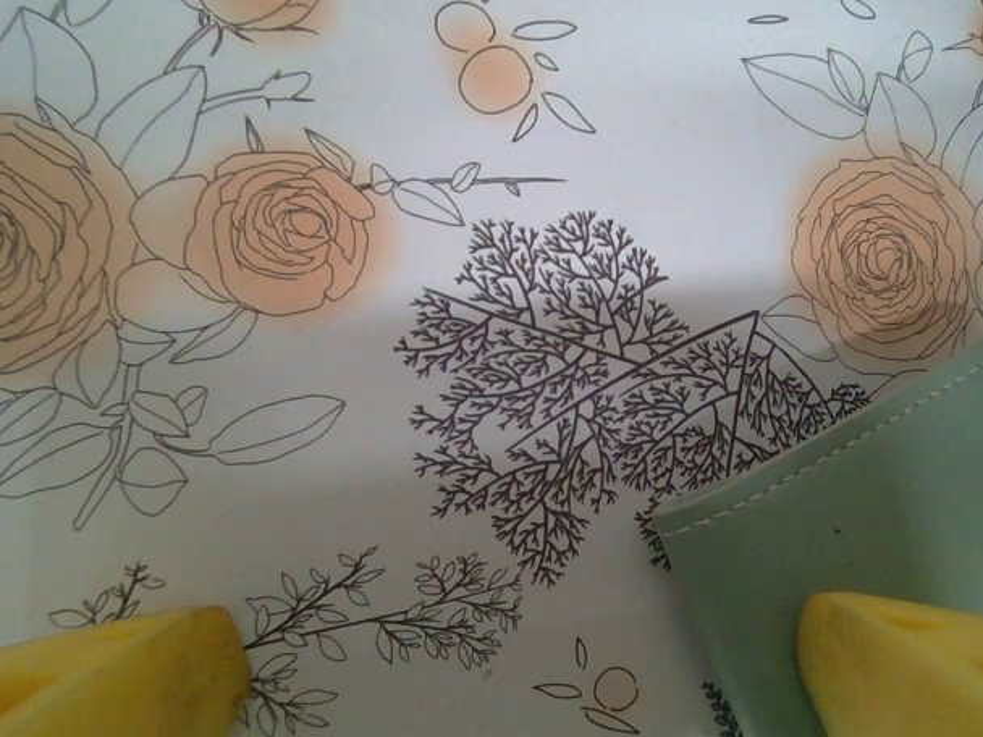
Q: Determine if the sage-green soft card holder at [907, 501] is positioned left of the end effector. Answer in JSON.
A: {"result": false}
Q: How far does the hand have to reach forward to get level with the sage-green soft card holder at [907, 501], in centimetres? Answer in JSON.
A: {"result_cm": 1.1}
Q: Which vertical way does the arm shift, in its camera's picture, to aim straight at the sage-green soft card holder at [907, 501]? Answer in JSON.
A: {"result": "up"}
